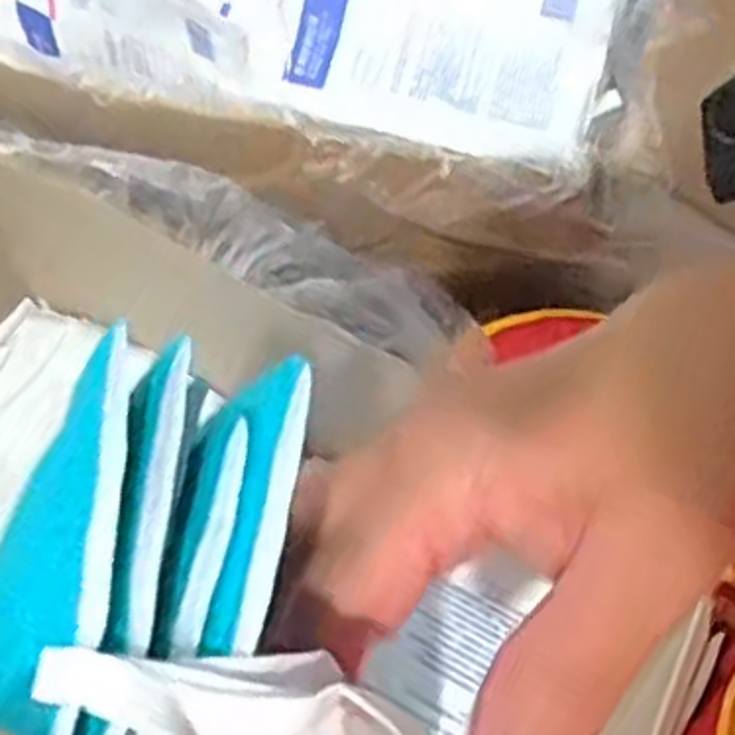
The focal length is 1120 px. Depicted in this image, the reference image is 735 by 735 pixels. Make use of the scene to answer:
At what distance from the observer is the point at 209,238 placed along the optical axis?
1.870 ft

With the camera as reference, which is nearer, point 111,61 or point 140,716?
point 140,716

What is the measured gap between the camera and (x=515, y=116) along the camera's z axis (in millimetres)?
588

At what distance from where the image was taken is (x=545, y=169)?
56.4 centimetres

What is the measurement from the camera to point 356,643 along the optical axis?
22.5 cm

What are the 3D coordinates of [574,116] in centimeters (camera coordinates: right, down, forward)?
(11.1, -13.4, 58.6)

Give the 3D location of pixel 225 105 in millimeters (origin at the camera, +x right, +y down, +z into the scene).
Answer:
(-76, -141, 597)

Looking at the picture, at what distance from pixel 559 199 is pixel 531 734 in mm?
379

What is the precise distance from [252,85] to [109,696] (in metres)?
0.484

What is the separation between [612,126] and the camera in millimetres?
578

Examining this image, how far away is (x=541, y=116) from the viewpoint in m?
0.586

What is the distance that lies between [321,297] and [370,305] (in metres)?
0.024

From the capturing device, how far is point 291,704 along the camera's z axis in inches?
6.89

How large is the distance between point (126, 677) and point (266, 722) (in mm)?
23

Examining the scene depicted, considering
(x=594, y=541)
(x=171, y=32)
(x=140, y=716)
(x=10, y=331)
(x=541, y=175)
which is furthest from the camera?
(x=171, y=32)

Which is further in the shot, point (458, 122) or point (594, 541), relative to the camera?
point (458, 122)

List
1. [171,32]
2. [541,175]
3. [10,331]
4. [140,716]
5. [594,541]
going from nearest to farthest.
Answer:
[140,716], [594,541], [10,331], [541,175], [171,32]

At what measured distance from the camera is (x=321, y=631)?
22.5 centimetres

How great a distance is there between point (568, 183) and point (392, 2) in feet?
0.465

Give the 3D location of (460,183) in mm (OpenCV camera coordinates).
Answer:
(48, -94, 565)

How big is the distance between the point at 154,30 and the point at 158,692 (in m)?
0.525

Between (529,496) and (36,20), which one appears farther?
(36,20)

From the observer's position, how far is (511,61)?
1.929ft
